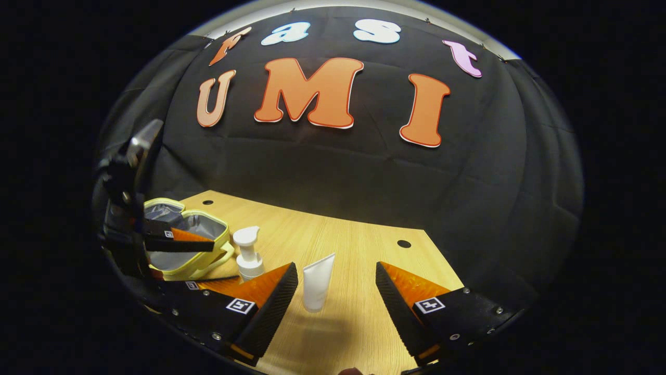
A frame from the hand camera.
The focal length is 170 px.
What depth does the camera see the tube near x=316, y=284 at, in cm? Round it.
22cm
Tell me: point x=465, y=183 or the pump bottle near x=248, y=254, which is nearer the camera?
the pump bottle near x=248, y=254
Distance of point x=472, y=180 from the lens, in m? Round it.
0.50m
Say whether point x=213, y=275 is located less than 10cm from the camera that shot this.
no
